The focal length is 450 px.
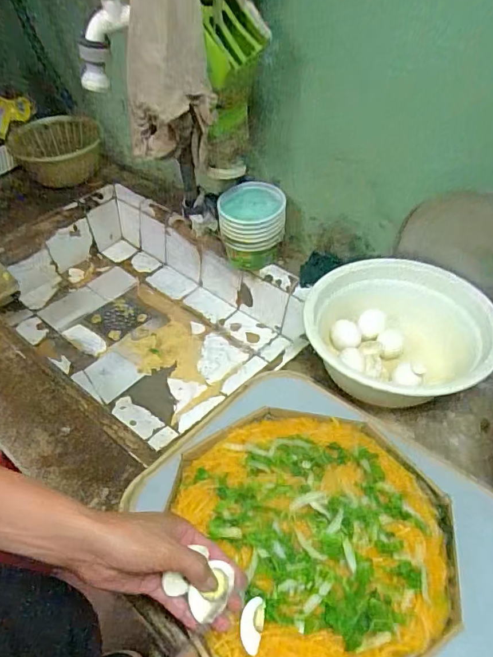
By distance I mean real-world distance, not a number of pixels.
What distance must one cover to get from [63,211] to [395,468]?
83.9 centimetres

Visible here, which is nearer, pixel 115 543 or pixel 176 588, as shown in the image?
pixel 115 543

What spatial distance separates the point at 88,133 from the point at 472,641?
115.2 centimetres

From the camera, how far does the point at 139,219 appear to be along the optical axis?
1.028 metres

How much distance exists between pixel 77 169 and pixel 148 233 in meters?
0.201

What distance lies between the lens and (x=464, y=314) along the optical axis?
2.274 ft

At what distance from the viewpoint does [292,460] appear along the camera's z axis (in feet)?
1.632

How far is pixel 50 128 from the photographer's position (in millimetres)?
1076

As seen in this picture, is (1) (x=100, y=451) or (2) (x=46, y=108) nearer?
(1) (x=100, y=451)

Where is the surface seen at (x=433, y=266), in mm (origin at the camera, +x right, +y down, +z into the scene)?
(265, -75, 711)

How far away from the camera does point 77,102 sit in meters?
1.028

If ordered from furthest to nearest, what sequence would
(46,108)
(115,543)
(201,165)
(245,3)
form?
(46,108), (201,165), (245,3), (115,543)

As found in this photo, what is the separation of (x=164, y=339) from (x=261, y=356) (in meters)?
0.194

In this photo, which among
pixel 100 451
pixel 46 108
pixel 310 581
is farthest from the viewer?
pixel 46 108

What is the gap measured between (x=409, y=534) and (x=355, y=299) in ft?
1.252

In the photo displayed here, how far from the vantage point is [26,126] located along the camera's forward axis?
1.084 metres

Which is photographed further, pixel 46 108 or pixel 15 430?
pixel 46 108

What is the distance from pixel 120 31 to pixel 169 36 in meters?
0.058

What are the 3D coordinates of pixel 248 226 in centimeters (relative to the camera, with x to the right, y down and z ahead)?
(-0.2, -15.7, 81.5)

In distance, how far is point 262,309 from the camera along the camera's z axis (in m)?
0.895

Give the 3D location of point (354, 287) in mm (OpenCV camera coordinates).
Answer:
(160, -49, 730)

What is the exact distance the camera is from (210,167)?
75.4 cm

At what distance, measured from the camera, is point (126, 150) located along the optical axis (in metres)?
1.020
